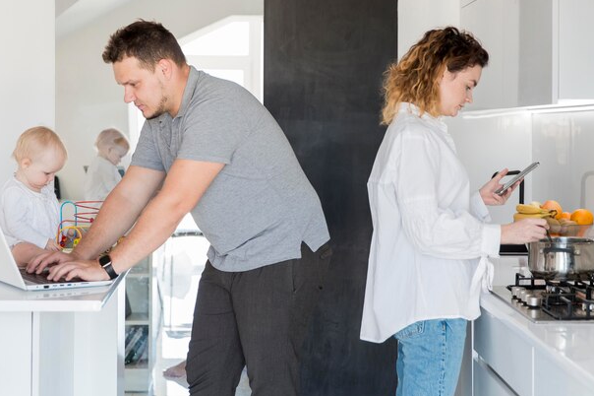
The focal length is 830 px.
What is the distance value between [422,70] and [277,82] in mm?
1606

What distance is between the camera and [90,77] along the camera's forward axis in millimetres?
3802

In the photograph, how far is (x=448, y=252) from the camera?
2184mm

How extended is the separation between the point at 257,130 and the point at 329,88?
1562 millimetres

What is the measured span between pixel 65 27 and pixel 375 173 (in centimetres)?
212

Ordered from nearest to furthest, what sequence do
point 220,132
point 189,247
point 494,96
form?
point 220,132, point 494,96, point 189,247

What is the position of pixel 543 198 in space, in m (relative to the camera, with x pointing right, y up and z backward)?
(1.03, 0.00, -3.43)

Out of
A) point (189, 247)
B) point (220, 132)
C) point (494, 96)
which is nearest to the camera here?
point (220, 132)

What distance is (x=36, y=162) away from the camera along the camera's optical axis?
297 centimetres

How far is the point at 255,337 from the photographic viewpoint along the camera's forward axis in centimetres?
233

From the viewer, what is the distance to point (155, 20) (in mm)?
3818

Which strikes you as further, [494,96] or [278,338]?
[494,96]

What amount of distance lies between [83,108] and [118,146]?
24 centimetres

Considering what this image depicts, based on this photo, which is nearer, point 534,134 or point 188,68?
point 188,68

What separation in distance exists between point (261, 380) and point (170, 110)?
81 centimetres

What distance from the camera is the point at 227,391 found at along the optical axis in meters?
2.46

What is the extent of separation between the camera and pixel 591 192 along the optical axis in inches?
118

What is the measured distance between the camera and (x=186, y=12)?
3.83m

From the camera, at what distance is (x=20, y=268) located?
2.48 m

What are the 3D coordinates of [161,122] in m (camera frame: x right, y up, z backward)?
(-0.41, 0.23, -2.50)

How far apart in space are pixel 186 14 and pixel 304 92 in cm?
65

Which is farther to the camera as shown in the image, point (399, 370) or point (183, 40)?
point (183, 40)

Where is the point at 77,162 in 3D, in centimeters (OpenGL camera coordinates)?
(-100, 16, -377)
